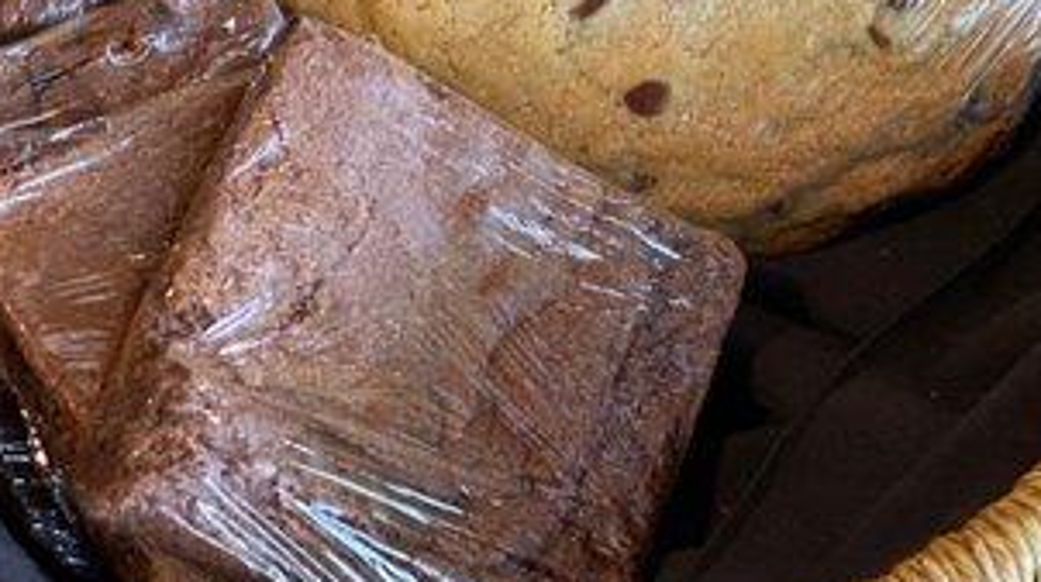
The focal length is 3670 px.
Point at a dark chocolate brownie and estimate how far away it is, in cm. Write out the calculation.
Location: (411, 366)
Edges: (149, 291), (680, 442)
Apparent size = √((680 − 149)² + (442 − 291)²) = 552 px
True size ≈ 7.1 cm
Depth = focal length × true size ÷ apparent size = 3670 × 7.1 ÷ 552 = 47.2 cm
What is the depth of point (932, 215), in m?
0.530
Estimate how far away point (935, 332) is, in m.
0.512
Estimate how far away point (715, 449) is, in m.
0.499
